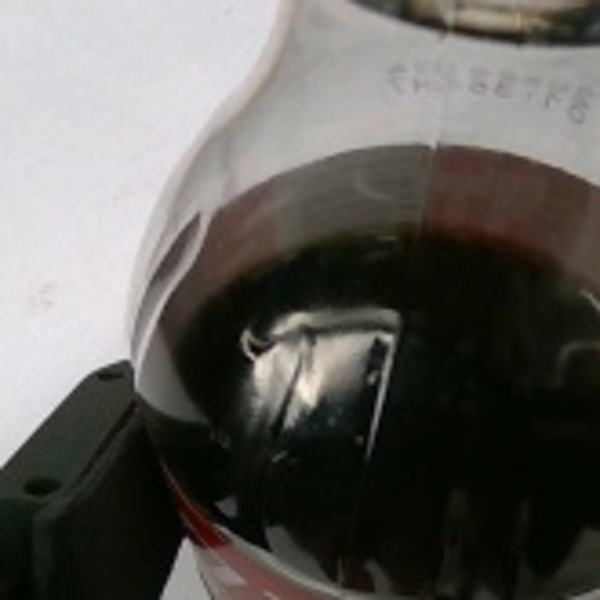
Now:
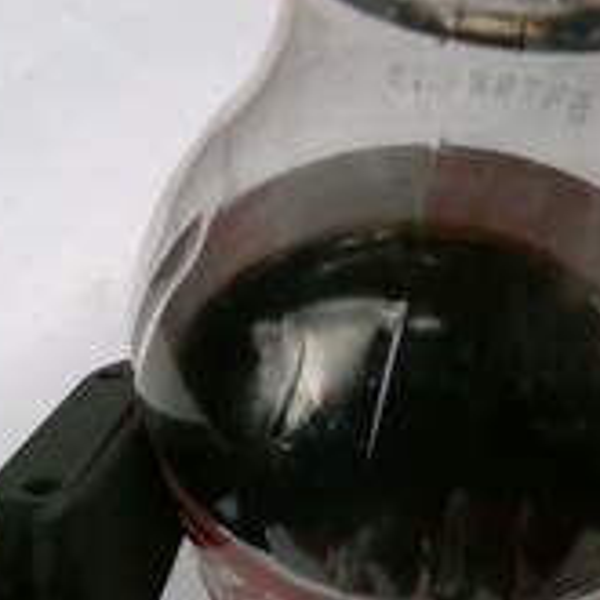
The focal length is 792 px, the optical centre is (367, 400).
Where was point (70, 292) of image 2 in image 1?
[17, 297]
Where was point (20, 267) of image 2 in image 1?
out of view
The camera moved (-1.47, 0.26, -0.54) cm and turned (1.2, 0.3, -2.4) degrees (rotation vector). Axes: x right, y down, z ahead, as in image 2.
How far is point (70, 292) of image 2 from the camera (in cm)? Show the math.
Match in image 1: (17, 297)
Lens distortion: small
With the camera's turn undone = (17, 297) rotated by (-1.2, -0.3, 2.4) degrees = (17, 299)
Disparity in x = 17 - 70 = -53 px
Pixels from centre = 17 - 367 = -350 px
Depth = (focal length × move right - pixels from centre × move ahead) / disparity = (792 × (-1.47) - (-350) × (-0.54)) / (-53) = (-1164.24 - 189) / (-53) = -1353.24 / (-53) = 25.5 cm
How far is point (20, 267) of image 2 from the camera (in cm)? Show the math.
Match in image 1: out of view, so can't triangulate
Depth ≈ 25.8 cm
